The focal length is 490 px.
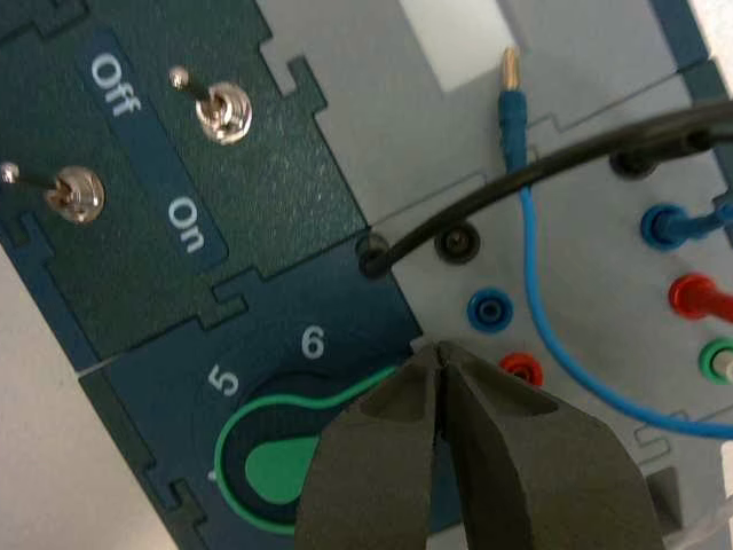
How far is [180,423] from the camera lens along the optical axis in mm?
163

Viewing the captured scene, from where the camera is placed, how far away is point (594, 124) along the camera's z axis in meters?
0.13

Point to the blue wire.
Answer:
(557,352)

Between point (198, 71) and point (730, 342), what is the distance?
176mm

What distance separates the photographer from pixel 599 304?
140 millimetres

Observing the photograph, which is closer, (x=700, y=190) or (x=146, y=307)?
(x=700, y=190)

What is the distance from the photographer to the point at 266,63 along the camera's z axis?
144 mm

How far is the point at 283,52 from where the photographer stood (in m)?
0.14

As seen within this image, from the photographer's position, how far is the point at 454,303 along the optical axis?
14.6 cm

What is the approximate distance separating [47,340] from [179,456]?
0.478 feet

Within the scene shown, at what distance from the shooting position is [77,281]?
16.2 centimetres

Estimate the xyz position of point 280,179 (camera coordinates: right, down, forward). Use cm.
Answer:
(-2.5, -2.9, 14.8)

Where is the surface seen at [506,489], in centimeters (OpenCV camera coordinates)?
(2.3, 3.5, 7.7)

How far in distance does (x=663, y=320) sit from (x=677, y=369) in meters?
0.02

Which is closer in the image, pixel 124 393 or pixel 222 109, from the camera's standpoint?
pixel 222 109

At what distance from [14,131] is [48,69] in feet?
0.07

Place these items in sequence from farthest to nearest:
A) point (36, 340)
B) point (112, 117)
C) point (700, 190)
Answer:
point (36, 340) → point (112, 117) → point (700, 190)

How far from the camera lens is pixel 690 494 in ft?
0.47
